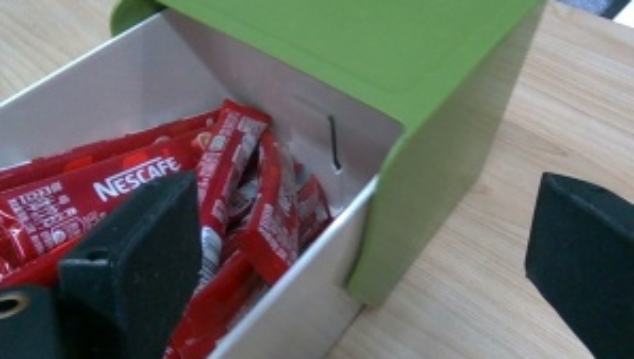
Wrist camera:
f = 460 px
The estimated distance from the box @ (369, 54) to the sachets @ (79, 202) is 12.1 cm.
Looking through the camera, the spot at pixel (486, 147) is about 26.0 cm away.
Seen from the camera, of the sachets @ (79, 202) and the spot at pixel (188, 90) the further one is the spot at pixel (188, 90).
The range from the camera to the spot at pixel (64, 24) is 42.6 cm.
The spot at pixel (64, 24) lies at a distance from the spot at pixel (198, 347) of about 40.1 cm.
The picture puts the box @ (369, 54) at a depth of 16.9 cm.
